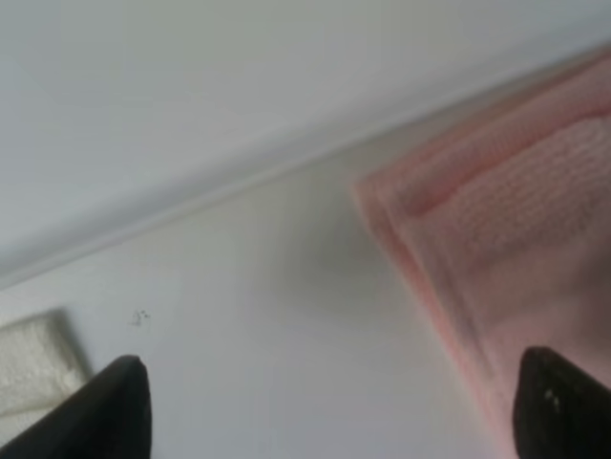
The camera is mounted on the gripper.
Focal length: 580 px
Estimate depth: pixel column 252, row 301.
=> 15.7 cm.
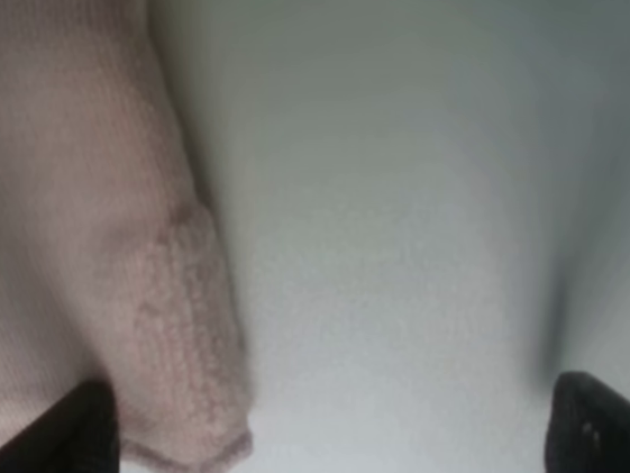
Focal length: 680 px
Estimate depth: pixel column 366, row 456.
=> 13.7 cm.
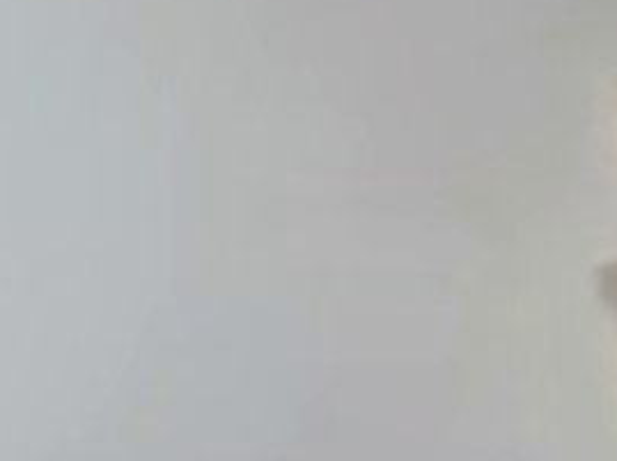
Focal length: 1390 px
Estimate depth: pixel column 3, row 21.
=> 23.8 cm.
